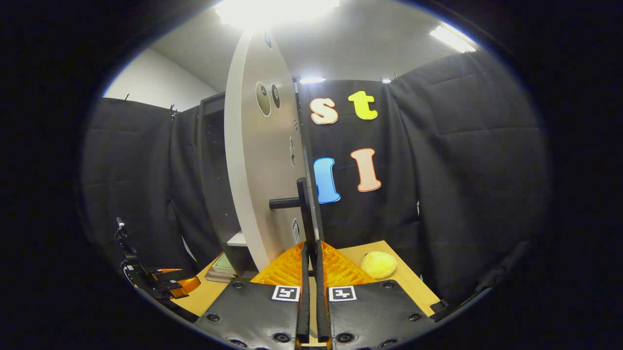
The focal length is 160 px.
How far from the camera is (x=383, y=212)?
2.222 feet

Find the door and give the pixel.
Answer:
(252, 160)

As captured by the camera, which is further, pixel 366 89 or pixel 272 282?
pixel 366 89

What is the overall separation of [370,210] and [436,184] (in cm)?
36.8

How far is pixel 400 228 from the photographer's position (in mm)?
667

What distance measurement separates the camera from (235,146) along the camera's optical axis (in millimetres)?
85

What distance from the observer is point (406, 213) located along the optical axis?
25.95 inches

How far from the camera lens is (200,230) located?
636 millimetres

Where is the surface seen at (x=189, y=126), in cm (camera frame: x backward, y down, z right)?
(-61.7, -33.1, -69.0)

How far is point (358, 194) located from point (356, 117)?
1.365 feet

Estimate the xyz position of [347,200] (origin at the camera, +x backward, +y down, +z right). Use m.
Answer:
(-0.683, 0.112, 0.157)

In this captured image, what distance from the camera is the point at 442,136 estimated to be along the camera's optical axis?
1.671 ft

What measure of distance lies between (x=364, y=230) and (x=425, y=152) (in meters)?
0.532

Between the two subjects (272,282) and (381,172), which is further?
(381,172)

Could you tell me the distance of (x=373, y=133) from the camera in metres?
0.682

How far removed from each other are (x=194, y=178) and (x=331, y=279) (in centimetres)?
84.0

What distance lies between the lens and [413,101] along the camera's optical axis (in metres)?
0.604

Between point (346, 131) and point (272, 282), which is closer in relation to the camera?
point (272, 282)
